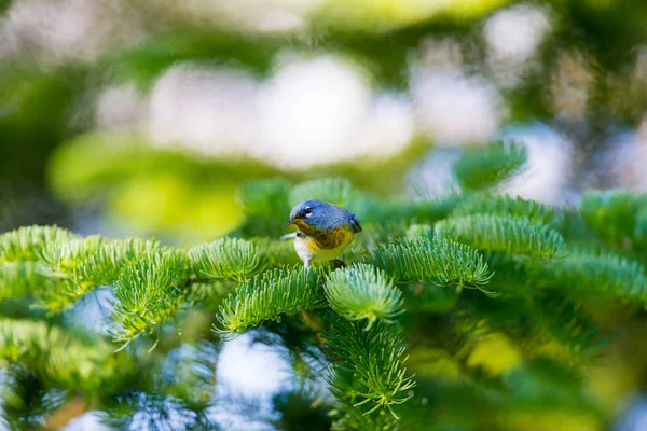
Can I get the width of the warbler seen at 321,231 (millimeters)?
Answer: 45 mm
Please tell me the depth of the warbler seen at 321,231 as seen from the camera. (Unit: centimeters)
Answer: 67 cm
